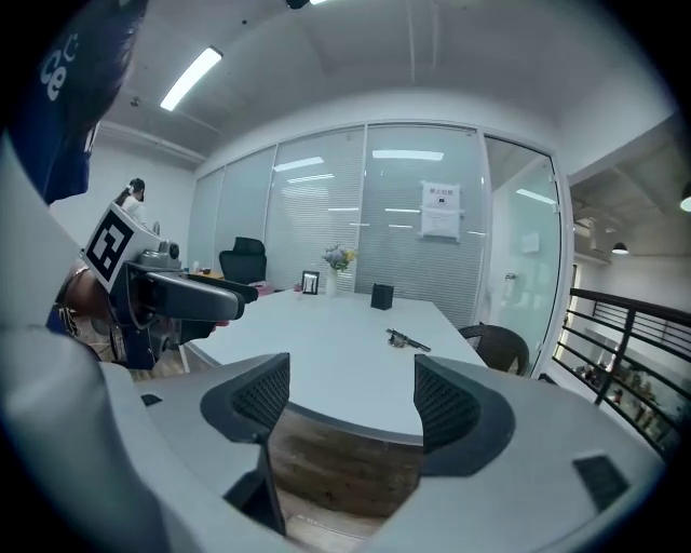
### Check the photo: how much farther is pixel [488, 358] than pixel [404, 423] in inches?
About 23 inches.

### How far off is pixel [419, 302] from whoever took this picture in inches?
It's roughly 40 inches from the lens.

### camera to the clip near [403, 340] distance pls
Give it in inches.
Estimated at 18 inches.

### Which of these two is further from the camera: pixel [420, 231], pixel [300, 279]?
The more distant is pixel [300, 279].

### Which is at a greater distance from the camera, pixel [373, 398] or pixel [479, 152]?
It would be pixel [479, 152].

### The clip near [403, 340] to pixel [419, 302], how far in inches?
Roughly 25 inches.

